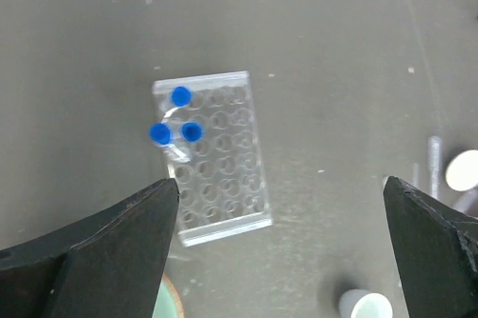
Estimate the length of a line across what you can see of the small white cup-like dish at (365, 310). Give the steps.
Actual span ≈ 4.8 cm
Opposite edges: (342, 316), (391, 316)
Apparent span = 391 − 342 = 49 px
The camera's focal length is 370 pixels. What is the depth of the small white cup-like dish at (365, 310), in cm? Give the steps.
Depth = focal length × actual span ÷ apparent span = 370 × 4.8 ÷ 49 = 36.2 cm
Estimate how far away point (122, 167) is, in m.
0.309
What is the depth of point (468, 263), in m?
0.081
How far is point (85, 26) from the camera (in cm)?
30.2
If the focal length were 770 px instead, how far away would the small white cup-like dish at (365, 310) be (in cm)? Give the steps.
Depth = focal length × actual span ÷ apparent span = 770 × 4.8 ÷ 49 = 75.4 cm
